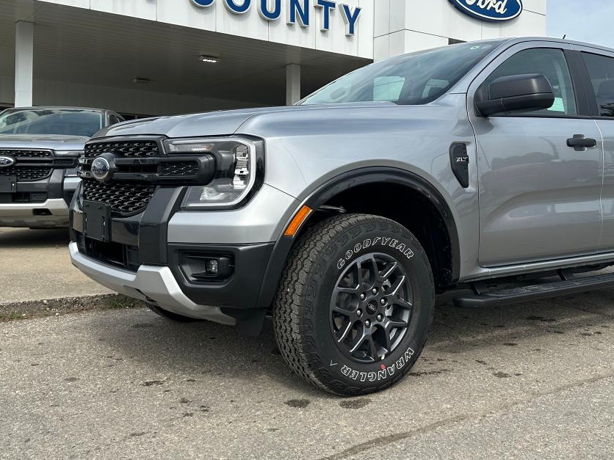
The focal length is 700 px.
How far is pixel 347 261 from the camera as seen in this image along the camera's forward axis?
309 centimetres

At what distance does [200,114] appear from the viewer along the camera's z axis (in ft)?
10.7

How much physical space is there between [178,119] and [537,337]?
263 cm

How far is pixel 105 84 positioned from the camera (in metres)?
22.8

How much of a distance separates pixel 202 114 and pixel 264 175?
1.70ft

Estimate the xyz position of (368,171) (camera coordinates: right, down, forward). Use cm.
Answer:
(28, -27, 319)

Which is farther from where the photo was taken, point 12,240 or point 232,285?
point 12,240

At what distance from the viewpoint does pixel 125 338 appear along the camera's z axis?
4250 mm

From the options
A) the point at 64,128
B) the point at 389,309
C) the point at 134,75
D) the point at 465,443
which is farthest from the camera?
the point at 134,75

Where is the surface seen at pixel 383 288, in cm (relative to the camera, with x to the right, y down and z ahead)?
(35, 27, 325)

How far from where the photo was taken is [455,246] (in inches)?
139

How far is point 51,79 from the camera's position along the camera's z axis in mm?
21868

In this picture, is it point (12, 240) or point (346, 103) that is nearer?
point (346, 103)

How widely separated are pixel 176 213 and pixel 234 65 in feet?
52.5

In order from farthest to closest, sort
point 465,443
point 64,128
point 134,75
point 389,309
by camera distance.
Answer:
point 134,75 → point 64,128 → point 389,309 → point 465,443

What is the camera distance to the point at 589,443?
9.01 feet

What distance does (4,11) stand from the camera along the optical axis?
12.9 meters

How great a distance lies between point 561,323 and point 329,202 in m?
2.33

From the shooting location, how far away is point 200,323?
14.9 feet

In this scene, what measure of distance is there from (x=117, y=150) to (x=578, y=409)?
2.46 m

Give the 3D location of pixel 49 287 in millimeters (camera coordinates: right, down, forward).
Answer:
(-1947, 436, 5357)

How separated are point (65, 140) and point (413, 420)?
19.2ft

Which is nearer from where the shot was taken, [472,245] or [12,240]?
[472,245]
